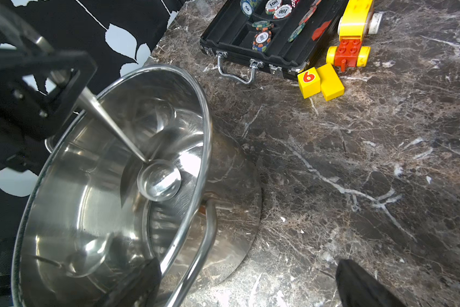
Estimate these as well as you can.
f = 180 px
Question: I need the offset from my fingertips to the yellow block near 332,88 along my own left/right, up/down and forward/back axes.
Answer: Right 13.7 cm, up 5.7 cm, forward 25.0 cm.

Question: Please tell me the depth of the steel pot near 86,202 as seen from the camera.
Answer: 26.8 cm.

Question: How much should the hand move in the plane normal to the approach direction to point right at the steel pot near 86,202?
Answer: Left 23.6 cm, down 8.1 cm.

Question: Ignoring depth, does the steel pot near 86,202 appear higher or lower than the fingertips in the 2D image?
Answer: Higher.

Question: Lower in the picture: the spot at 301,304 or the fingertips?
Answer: The spot at 301,304.

